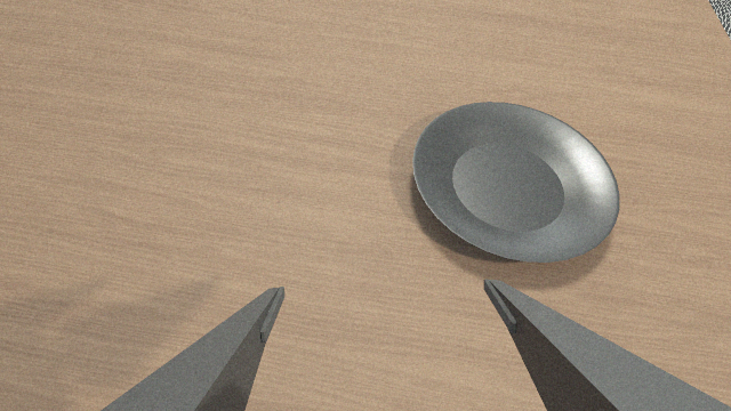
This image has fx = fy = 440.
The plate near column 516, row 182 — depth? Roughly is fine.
approx. 39 centimetres
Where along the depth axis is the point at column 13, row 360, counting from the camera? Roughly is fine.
approx. 28 centimetres
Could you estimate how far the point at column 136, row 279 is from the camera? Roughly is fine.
approx. 32 centimetres
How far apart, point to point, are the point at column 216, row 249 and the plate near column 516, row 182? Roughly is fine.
approx. 26 centimetres
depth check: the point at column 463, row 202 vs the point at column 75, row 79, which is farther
the point at column 75, row 79
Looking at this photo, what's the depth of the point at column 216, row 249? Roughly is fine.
approx. 34 centimetres
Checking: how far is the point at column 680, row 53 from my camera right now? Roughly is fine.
approx. 52 centimetres
